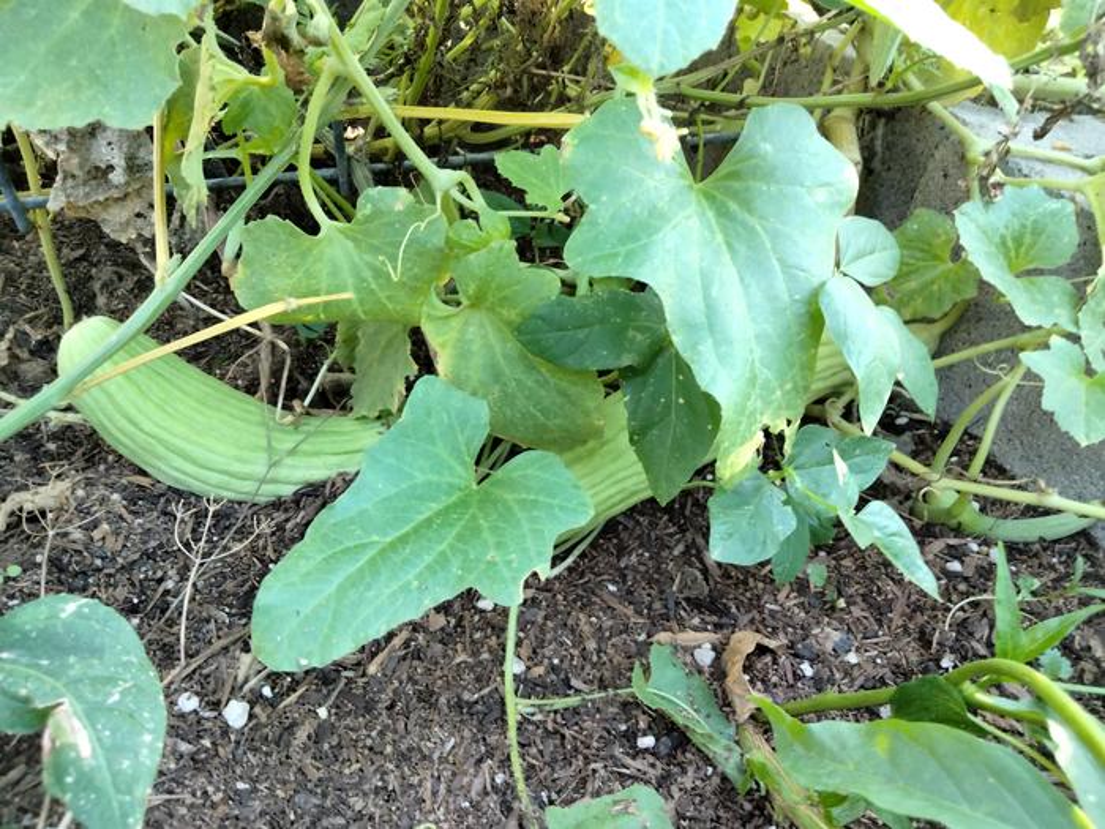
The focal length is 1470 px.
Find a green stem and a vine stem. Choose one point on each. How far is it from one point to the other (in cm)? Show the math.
Green stem: at (883, 97), depth ≈ 100.8 cm
Vine stem: at (513, 714), depth ≈ 82.8 cm
Offset in the image plane ≈ 46.0 cm
Depth offset = 100.8 - 82.8 = 18.0 cm
Straight-line distance = sqrt(offset in the image plane^2 + depth offset^2) = sqrt(46.0^2 + 18.0^2) = 49.4 cm
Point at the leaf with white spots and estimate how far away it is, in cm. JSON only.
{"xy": [722, 253], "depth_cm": 77.8}
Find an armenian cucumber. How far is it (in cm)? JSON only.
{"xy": [206, 425], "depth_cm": 92.4}
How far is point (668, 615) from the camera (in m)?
0.909
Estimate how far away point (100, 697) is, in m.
0.676
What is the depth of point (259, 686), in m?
0.839
